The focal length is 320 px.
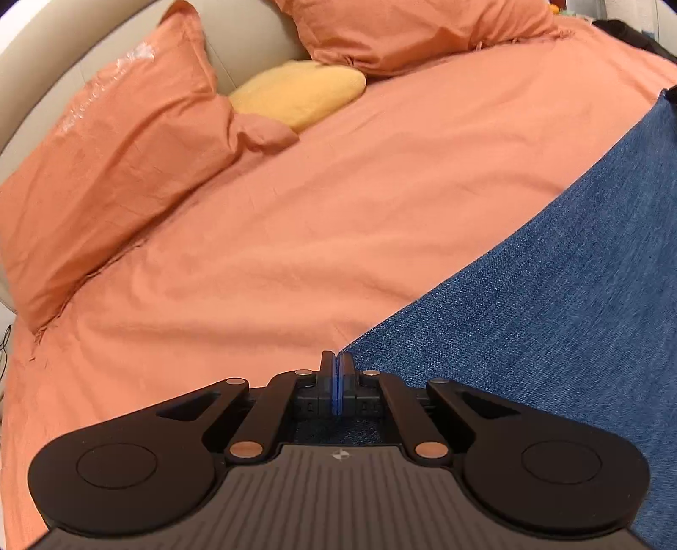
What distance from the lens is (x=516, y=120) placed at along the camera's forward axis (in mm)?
270

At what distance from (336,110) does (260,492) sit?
500mm

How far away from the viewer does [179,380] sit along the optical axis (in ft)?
0.818

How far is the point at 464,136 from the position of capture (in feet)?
0.930

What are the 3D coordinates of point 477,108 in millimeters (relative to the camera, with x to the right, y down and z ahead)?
(172, -215, 309)

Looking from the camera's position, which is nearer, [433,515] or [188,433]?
[433,515]

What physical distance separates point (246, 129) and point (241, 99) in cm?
14.0

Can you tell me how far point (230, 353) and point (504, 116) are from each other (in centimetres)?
37.5

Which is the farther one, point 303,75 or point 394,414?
point 303,75

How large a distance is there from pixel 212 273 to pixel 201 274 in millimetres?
18

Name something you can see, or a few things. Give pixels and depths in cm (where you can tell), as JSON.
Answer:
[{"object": "jeans", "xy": [550, 275]}, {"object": "yellow cushion", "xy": [300, 95], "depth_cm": 44.0}, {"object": "pillows", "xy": [114, 160], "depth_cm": 39.5}, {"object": "bed", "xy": [338, 190], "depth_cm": 30.8}]

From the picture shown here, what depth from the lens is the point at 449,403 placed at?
7.9 centimetres

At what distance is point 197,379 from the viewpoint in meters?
0.242

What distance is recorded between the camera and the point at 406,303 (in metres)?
0.205

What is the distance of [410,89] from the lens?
394 millimetres

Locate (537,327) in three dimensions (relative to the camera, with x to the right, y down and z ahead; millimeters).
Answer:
(109, 23, 144)

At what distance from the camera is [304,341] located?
0.222 meters

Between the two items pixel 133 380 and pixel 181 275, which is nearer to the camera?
pixel 133 380
